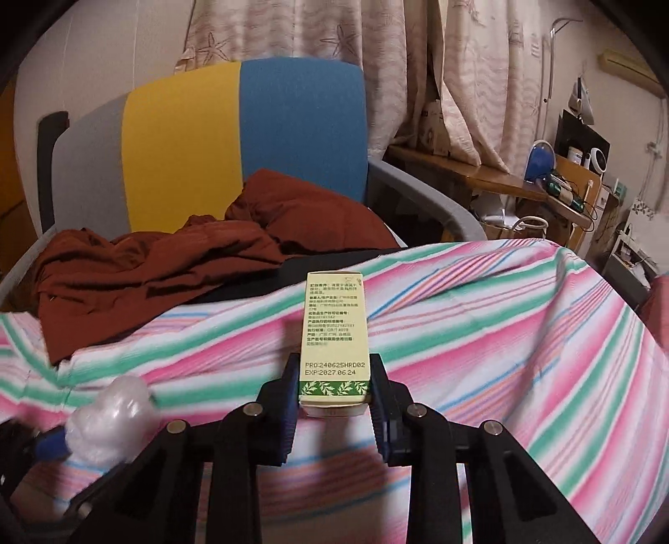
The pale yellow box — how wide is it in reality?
30 millimetres
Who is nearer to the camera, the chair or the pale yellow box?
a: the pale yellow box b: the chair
a
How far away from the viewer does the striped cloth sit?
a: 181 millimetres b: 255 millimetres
a
